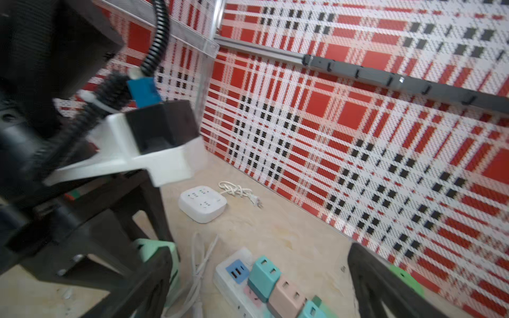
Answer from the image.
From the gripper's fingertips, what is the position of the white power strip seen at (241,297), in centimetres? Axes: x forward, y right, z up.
[17.4, -2.4, -15.1]

